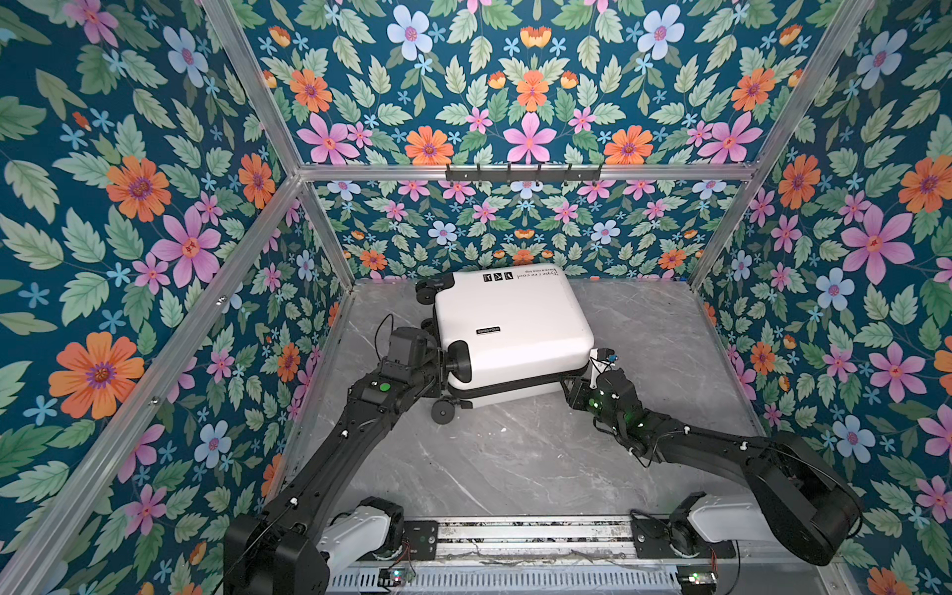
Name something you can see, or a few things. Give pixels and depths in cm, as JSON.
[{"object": "aluminium base rail", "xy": [493, 540], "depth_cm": 76.1}, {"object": "black hook rail", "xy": [478, 175], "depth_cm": 93.3}]
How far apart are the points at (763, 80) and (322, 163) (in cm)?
105.3
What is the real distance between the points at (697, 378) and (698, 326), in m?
0.200
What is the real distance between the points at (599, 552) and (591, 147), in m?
0.923
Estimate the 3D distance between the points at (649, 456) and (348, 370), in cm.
79.6
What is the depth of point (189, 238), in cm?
65.1
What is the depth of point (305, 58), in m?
0.760
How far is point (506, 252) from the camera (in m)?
1.173
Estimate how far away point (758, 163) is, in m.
0.920
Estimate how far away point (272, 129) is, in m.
0.843
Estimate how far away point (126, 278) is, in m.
0.546
